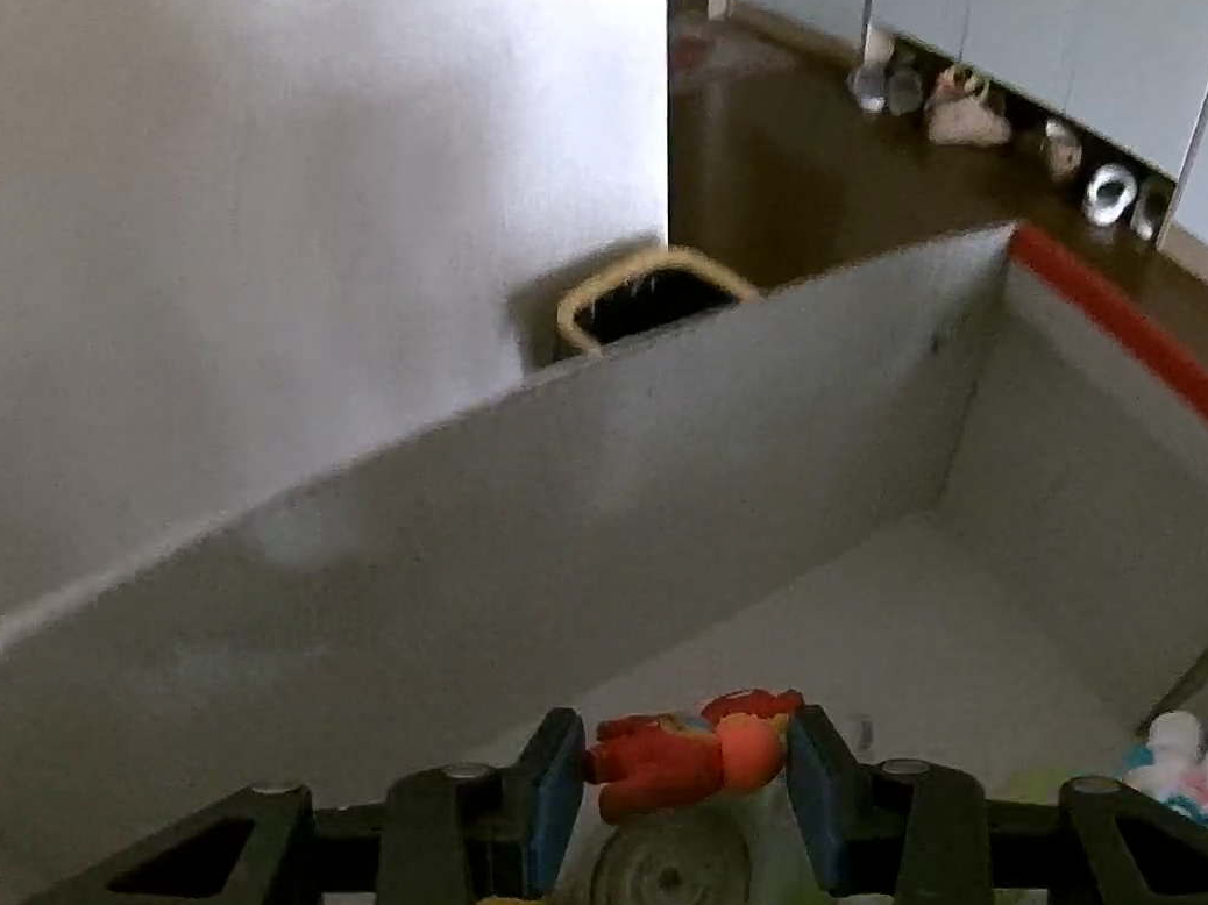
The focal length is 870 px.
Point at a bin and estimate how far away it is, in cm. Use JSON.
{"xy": [646, 304], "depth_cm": 113.9}
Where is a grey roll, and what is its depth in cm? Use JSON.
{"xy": [672, 890], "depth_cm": 17.4}
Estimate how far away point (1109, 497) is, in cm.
19.8
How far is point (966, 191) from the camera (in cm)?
179.0
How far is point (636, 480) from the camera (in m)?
0.180
